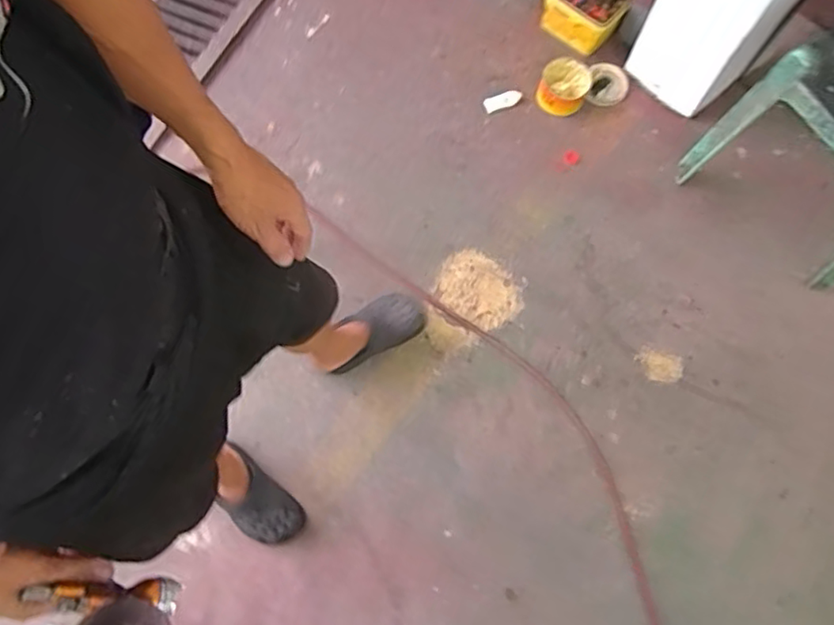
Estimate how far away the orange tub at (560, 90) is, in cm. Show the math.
Endpoints: (575, 59), (548, 114)
Physical size ≈ 15.6 cm
Size in pixels = sqrt((575 - 548)^2 + (114 - 59)^2) = 61 px
Focal length ≈ 600 px
Depth = focal length * physical size / size in pixels = 600 * 15.6 / 61 = 153.4 cm
